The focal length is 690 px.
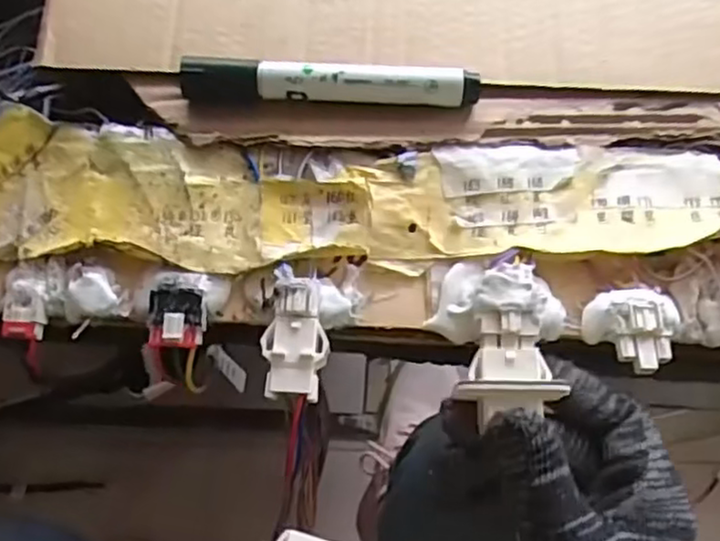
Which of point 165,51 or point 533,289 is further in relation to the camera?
point 165,51

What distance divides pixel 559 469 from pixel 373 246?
115 mm

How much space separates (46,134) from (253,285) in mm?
117

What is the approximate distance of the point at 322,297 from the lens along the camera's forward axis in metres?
0.28

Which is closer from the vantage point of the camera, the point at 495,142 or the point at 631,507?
the point at 631,507

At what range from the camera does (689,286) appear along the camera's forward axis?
29.1cm

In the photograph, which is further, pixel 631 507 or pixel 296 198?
pixel 296 198

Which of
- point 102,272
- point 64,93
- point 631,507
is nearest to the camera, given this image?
point 631,507

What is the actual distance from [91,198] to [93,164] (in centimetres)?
1.6

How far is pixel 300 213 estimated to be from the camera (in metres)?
0.30

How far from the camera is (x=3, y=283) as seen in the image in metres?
0.29

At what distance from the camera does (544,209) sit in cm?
29.9

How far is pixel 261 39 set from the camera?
0.33 m

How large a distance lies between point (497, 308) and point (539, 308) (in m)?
0.02

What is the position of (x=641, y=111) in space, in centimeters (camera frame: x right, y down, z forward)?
(13.2, -7.5, 32.3)

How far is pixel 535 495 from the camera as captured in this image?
0.25 metres

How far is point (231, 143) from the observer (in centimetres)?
30.7

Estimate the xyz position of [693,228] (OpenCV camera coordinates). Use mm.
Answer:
(141, -18, 291)

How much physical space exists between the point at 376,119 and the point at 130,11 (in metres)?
0.13

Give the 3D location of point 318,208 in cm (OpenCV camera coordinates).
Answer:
(-1.8, -2.6, 29.5)

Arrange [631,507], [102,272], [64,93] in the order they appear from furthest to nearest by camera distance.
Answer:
[64,93]
[102,272]
[631,507]

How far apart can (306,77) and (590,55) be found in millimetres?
138

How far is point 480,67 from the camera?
0.32 metres
